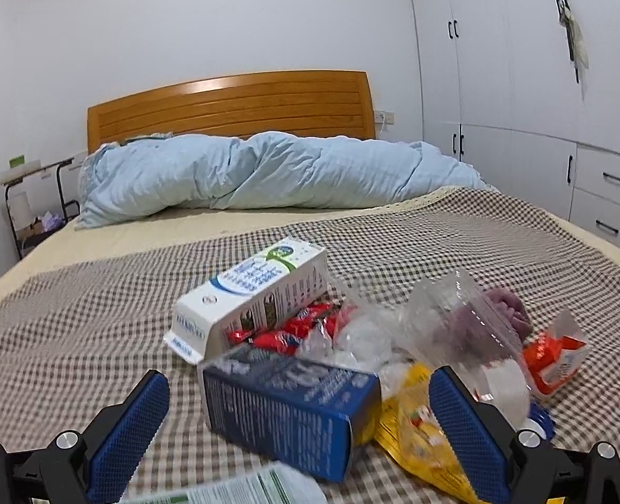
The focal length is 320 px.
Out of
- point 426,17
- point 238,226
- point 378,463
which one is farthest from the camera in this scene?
point 426,17

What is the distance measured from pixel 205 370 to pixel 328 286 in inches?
11.08

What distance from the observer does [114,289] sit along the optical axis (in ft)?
1.64

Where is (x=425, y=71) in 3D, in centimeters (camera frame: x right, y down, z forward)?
(81.7, -128.3, 191.6)

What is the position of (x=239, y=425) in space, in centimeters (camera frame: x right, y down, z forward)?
(-5.3, 13.0, 21.4)

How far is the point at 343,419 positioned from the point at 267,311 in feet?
0.69

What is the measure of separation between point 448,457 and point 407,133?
2.27m

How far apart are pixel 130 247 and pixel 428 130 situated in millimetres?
2043

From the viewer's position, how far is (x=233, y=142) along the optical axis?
1.05m

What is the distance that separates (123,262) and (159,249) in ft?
0.31

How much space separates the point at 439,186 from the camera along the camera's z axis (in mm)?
897

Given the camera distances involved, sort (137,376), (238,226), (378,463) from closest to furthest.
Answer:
1. (378,463)
2. (137,376)
3. (238,226)

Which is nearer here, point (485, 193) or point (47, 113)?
point (485, 193)

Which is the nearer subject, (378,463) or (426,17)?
(378,463)

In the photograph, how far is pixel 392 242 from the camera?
0.66 metres

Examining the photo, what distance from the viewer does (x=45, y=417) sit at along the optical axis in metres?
0.23

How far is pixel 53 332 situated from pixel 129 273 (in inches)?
8.93

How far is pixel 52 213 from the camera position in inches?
59.83

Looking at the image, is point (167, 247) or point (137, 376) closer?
point (137, 376)

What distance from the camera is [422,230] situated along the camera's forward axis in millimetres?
718

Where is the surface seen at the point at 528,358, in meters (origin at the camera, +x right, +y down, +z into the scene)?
(0.198, 0.090, 0.229)

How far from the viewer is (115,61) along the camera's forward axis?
1.45m

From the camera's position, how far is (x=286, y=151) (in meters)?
0.88
